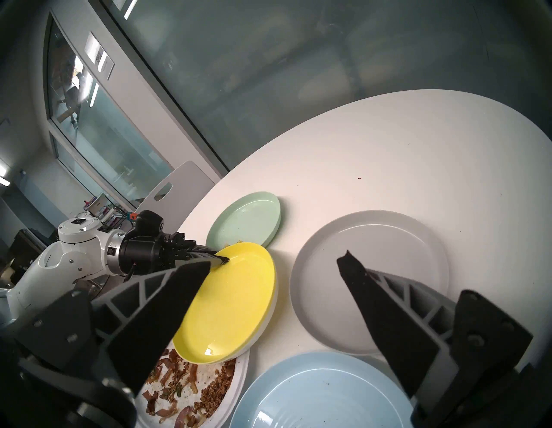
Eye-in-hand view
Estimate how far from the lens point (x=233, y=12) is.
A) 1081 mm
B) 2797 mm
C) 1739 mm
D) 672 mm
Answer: D)
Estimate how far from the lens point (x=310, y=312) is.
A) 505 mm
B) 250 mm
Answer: B)
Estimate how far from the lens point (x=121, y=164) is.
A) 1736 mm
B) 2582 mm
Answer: B)
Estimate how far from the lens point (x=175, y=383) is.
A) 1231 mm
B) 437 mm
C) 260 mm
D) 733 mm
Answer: C)
